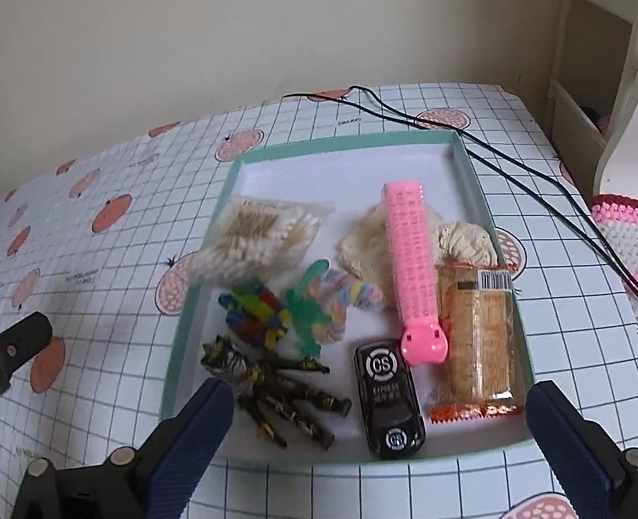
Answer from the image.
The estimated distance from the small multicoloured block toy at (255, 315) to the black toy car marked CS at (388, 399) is 9.7 centimeters.
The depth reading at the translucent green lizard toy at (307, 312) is 22.8 centimeters.
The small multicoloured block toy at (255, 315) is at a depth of 22.0 centimeters.
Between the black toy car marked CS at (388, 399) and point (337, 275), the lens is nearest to the black toy car marked CS at (388, 399).
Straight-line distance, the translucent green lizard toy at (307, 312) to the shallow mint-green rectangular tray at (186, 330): 9.6 centimeters.
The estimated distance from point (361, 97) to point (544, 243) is 32.6 centimeters.
